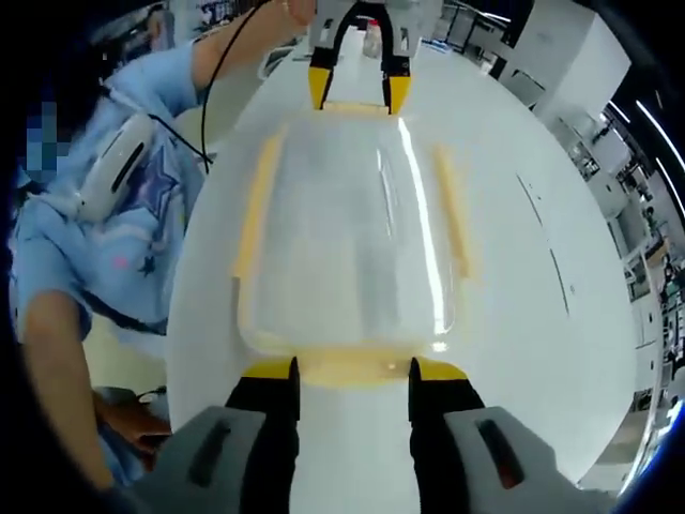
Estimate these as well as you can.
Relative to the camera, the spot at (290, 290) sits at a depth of 19.2 cm.
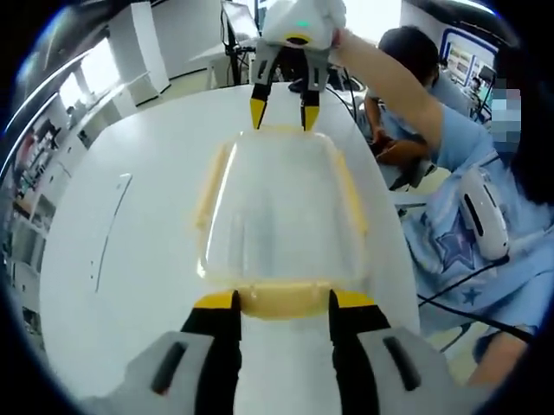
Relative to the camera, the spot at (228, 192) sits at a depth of 29.5 cm.
